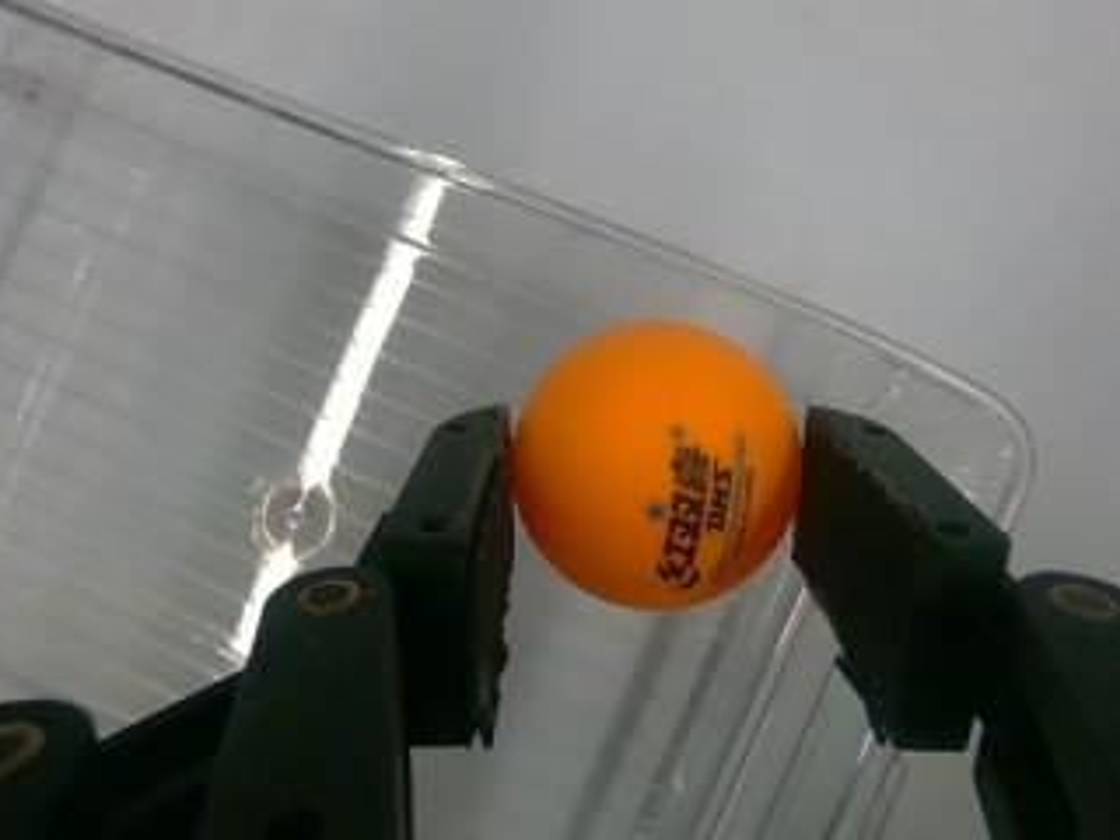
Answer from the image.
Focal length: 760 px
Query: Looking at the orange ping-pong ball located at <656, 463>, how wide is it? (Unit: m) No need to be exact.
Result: 0.03
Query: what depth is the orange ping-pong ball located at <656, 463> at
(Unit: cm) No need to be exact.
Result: 8
